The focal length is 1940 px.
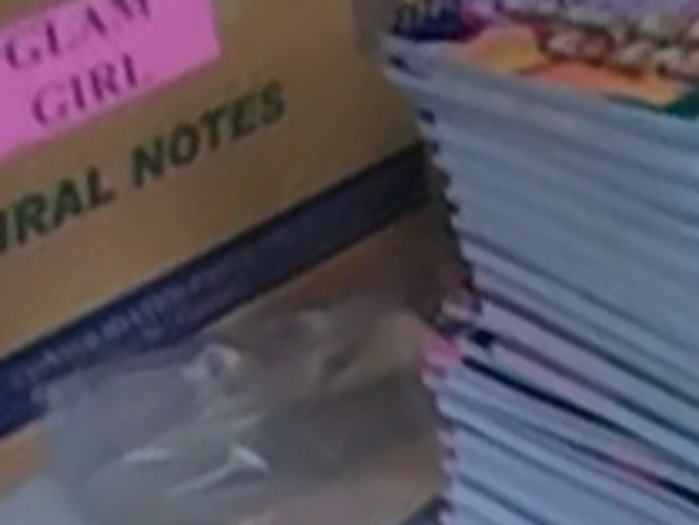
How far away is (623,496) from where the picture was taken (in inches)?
25.30

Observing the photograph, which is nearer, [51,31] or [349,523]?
[51,31]

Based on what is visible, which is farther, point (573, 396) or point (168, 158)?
point (168, 158)

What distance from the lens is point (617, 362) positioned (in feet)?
2.034

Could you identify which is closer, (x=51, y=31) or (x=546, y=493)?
(x=546, y=493)

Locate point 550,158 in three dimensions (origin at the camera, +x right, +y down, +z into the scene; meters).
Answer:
(0.062, -0.032, 0.600)

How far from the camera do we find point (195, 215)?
35.06 inches

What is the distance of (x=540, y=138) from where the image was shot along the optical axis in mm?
597

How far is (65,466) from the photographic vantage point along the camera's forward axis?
83.0 cm

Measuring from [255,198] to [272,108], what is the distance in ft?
0.165

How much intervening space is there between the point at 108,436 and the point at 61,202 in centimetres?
10.6

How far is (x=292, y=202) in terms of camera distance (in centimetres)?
92.4

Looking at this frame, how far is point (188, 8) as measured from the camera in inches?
33.60

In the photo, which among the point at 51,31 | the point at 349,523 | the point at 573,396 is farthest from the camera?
the point at 349,523

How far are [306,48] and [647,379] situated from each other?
327 millimetres

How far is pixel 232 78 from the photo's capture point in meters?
0.862

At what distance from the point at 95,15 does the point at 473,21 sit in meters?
0.234

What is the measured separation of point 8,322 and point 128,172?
0.082 meters

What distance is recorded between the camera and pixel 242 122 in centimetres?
87.4

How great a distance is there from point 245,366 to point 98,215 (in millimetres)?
100

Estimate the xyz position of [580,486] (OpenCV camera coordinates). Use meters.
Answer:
(0.079, 0.077, 0.662)

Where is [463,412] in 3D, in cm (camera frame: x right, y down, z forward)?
(4.0, 5.3, 68.3)

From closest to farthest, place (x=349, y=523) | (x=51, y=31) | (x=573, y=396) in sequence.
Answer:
(x=573, y=396) < (x=51, y=31) < (x=349, y=523)
